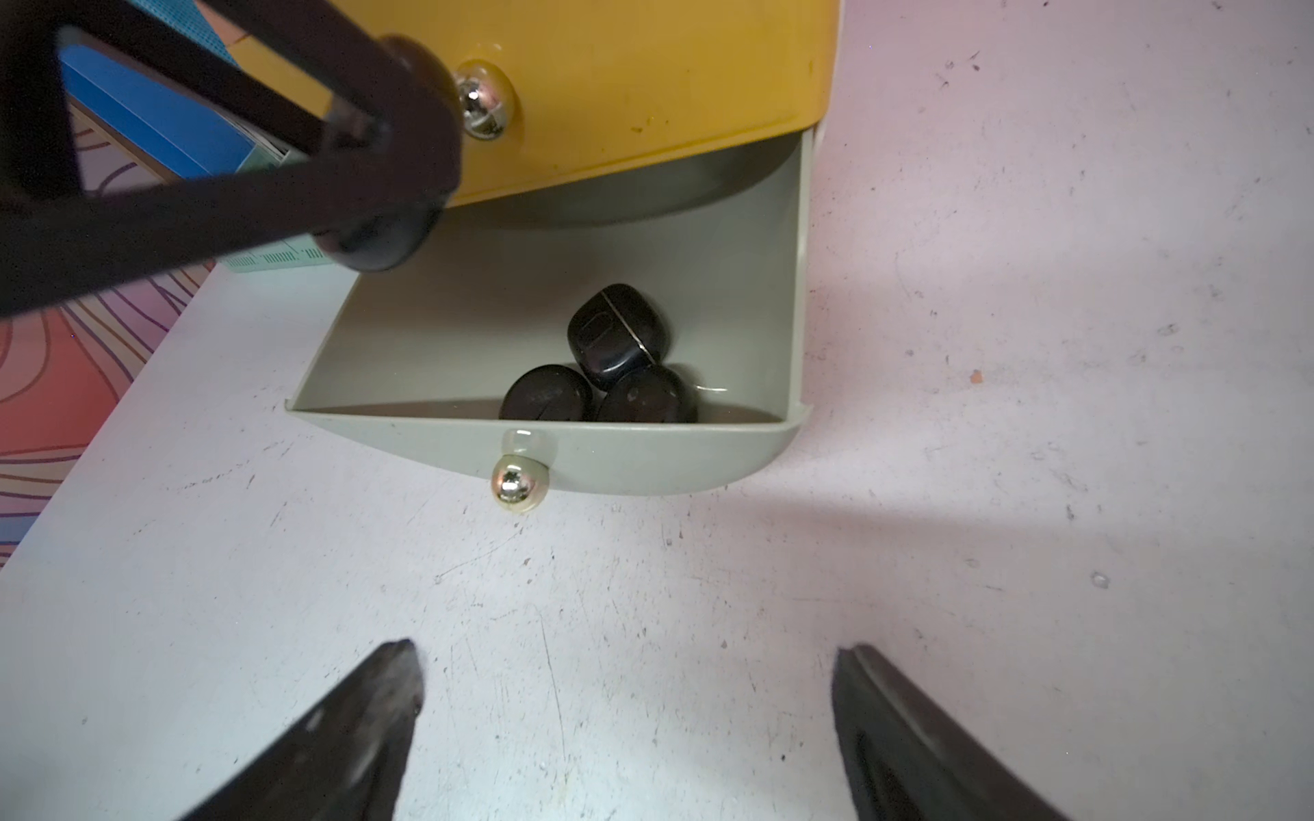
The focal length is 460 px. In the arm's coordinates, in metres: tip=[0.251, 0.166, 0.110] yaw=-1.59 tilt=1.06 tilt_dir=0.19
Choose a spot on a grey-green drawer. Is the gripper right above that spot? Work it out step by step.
Grey-green drawer: at (640, 454)
Spot straight below the gripper: (730, 692)
Gap right in the image ≈ -0.010 m
Gap up in the image ≈ 0.063 m
Image right, in the arm's axes = (cos(yaw), sin(yaw)) = (cos(-1.59), sin(-1.59)) = (-0.019, -1.000)
Image up, in the arm's axes = (-sin(yaw), cos(yaw)) = (1.000, -0.019)
Move = gap right × image right + gap up × image up = -0.010 × (-0.019, -1.000) + 0.063 × (1.000, -0.019) = (0.063, 0.009) m
Target = tip + move = (0.251, 0.166) + (0.063, 0.009) = (0.314, 0.175) m
Distance to move = √(0.063² + 0.009²) = 0.064 m
Lined up (within 0.02 m)? 0.064 ≥ 0.02, so no
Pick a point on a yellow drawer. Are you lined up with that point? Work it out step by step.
Yellow drawer: at (640, 85)
Spot straight below the gripper: (730, 692)
Gap right in the image ≈ 0.011 m, ignoring height (the point only appears left of the landing spot because of the viewpoint)
Gap up in the image ≈ 0.161 m
Image right, in the arm's axes = (cos(yaw), sin(yaw)) = (cos(-1.59), sin(-1.59)) = (-0.019, -1.000)
Image up, in the arm's axes = (-sin(yaw), cos(yaw)) = (1.000, -0.019)
Move = gap right × image right + gap up × image up = 0.011 × (-0.019, -1.000) + 0.161 × (1.000, -0.019) = (0.161, -0.014) m
Target = tip + move = (0.251, 0.166) + (0.161, -0.014) = (0.412, 0.152) m
Distance to move = √(0.161² + (-0.014)²) = 0.162 m
Lined up (within 0.02 m)? 0.162 ≥ 0.02, so no
